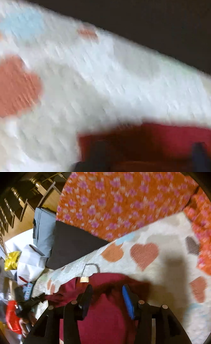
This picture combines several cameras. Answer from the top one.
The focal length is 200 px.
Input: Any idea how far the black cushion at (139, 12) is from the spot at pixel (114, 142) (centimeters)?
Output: About 23.9cm
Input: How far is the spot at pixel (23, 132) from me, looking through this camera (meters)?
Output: About 0.213m
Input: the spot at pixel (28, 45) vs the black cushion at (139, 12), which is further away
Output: The black cushion at (139, 12)
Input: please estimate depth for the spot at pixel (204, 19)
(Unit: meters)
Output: About 0.313m
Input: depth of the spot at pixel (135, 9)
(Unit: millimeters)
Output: About 341mm
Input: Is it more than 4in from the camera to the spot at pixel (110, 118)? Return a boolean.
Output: True
